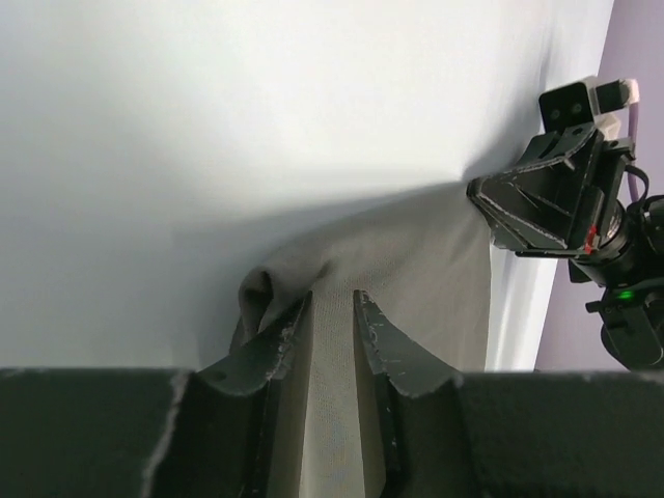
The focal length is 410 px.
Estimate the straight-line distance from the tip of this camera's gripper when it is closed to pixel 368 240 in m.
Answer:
0.040

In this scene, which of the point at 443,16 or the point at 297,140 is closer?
the point at 297,140

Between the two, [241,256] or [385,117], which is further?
[385,117]

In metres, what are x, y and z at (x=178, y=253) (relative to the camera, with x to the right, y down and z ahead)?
(-0.040, 0.002, 0.107)

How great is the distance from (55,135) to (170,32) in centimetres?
3.5

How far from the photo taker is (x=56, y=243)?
0.083m

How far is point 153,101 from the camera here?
9.2cm

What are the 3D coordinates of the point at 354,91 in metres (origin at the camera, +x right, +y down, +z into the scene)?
(0.008, -0.057, 0.148)

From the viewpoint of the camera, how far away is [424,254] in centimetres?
22.4

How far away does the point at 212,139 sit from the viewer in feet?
0.351

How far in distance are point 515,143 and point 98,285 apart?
319 mm

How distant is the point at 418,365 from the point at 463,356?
248 mm

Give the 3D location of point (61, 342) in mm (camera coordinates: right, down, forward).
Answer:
(-60, 22, 89)

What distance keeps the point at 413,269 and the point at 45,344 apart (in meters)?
0.169

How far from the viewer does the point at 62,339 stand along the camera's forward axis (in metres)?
0.089

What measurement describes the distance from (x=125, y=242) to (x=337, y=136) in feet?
0.271

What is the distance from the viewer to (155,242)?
10.0 cm

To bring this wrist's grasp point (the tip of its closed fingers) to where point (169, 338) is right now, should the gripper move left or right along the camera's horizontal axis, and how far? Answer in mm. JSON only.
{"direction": "left", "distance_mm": 43}

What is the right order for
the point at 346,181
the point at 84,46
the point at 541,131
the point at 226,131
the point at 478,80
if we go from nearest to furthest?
the point at 84,46 → the point at 226,131 → the point at 346,181 → the point at 478,80 → the point at 541,131

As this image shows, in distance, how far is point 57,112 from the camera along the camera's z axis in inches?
3.09

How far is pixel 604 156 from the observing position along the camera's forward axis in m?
0.300

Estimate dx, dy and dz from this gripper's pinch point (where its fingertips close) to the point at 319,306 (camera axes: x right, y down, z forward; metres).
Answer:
(-0.003, 0.006, 0.010)

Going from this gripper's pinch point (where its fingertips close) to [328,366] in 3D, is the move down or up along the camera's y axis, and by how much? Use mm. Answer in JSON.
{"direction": "down", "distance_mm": 33}

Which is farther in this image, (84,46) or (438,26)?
(438,26)

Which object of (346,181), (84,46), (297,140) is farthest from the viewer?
(346,181)

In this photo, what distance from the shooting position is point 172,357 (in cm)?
11.3

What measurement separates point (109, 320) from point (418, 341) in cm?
18.1
